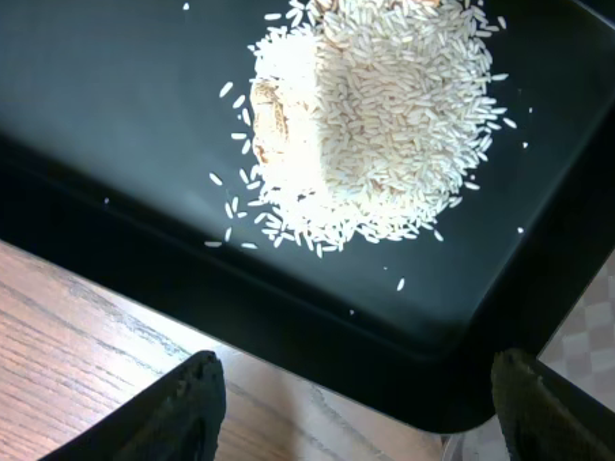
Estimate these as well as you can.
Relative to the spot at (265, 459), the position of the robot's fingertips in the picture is higher.
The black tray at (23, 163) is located 17 cm from the end effector's fingertips.
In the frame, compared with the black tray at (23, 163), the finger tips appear lower.
